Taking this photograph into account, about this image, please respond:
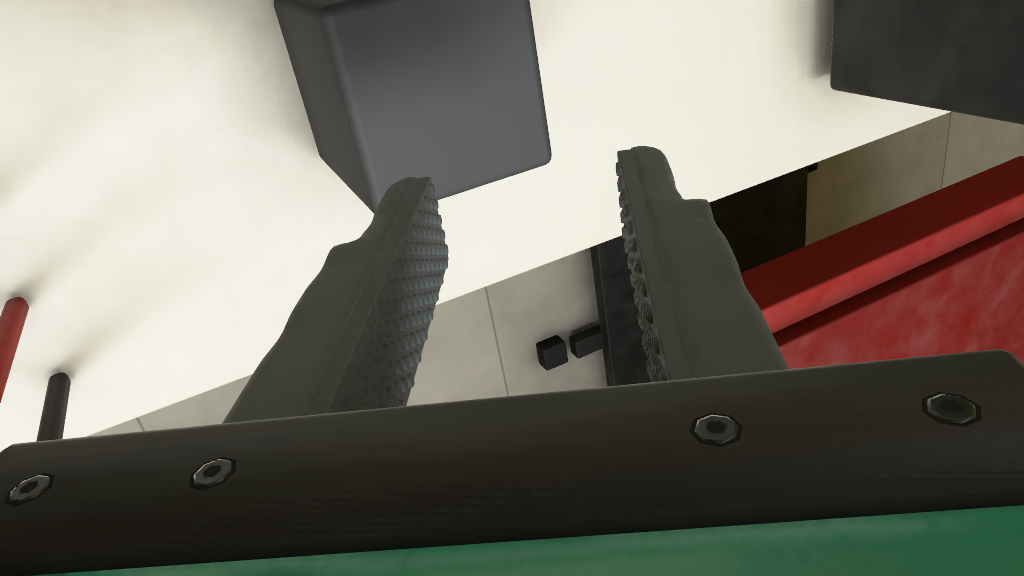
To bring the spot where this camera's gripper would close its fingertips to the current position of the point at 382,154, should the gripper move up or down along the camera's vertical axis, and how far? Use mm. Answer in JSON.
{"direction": "up", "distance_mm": 26}

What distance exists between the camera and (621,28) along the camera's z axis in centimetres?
39.0

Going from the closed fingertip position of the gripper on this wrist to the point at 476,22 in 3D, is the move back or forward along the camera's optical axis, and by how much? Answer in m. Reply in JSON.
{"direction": "forward", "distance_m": 0.068}

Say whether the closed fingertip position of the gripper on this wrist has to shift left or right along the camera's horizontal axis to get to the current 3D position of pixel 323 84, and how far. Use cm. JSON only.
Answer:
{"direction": "left", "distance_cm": 7.4}

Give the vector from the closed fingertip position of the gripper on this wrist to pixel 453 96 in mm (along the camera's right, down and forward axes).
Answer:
(-25, -48, 74)

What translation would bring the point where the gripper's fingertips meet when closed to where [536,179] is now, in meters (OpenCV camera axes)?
(0.009, -0.040, 0.217)

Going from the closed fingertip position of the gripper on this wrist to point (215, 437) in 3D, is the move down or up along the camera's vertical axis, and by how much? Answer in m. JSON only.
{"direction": "down", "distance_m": 0.037}

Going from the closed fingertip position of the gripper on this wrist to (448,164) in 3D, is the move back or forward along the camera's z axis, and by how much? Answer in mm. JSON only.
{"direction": "forward", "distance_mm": 83}

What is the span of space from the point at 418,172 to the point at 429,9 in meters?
0.056

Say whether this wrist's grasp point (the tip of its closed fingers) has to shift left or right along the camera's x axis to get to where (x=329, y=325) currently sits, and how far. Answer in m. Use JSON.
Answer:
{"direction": "left", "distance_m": 0.035}

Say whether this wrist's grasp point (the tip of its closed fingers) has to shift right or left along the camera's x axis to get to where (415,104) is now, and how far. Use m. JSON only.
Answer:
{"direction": "left", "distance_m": 0.038}

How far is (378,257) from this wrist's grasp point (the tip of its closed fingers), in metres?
0.054

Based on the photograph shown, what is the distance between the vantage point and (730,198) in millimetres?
1396

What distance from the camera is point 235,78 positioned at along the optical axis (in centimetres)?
31.7

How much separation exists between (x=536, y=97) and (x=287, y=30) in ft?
0.363

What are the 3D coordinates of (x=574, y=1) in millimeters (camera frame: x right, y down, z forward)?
(32, -147, 372)

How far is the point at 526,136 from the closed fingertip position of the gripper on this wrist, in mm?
100

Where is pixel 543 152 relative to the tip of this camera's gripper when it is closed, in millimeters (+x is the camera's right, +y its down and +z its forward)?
(8, -32, 98)

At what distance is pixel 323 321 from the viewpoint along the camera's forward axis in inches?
4.78
